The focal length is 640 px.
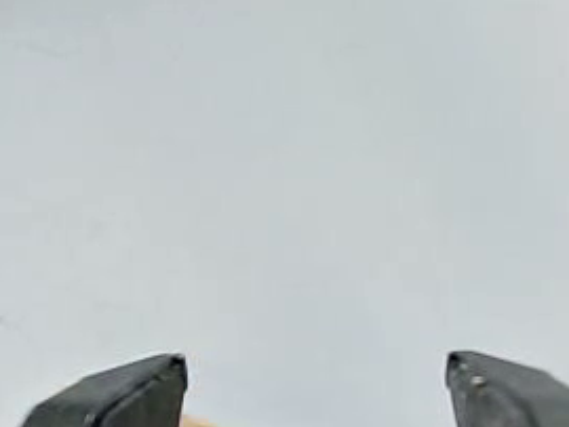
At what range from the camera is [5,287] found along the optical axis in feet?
0.413

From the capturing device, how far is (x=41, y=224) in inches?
5.21

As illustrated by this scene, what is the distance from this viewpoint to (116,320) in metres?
0.125

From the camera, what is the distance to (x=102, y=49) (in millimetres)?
151

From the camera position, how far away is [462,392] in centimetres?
8.7

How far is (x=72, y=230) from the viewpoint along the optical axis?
0.133 m

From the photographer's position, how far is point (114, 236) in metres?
0.133

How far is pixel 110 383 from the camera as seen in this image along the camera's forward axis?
0.080 meters

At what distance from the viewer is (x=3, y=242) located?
0.129 meters
